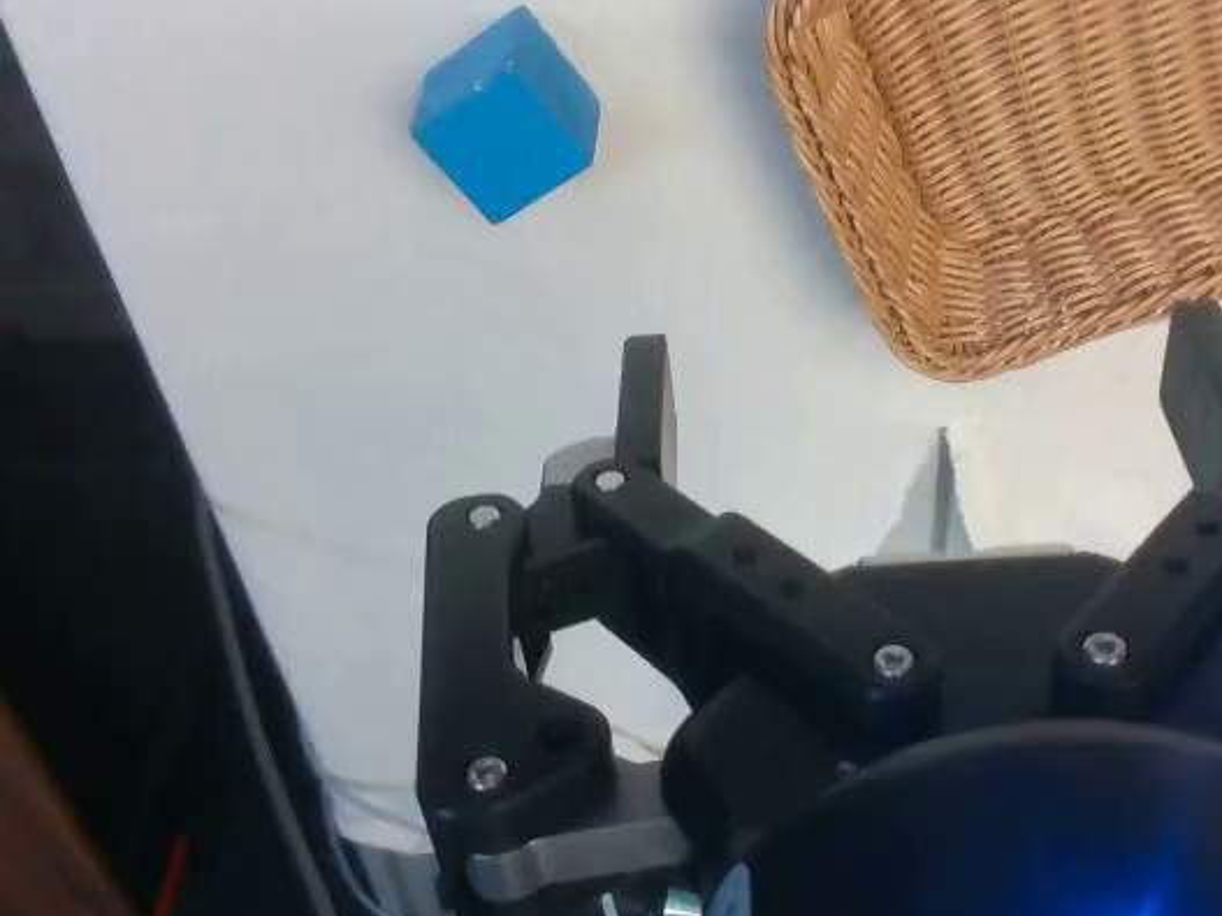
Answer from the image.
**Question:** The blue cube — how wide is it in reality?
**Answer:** The blue cube: about 67 millimeters.

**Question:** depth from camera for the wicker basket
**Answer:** It's about 576 millimeters away.

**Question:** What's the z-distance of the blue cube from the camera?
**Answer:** About 522 millimeters.

